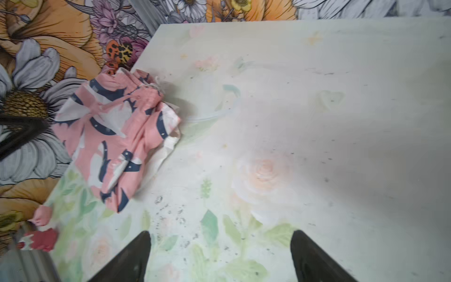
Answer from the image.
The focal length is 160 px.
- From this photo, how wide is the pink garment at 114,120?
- around 24.1 centimeters
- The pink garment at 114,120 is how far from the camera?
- around 32.0 centimeters
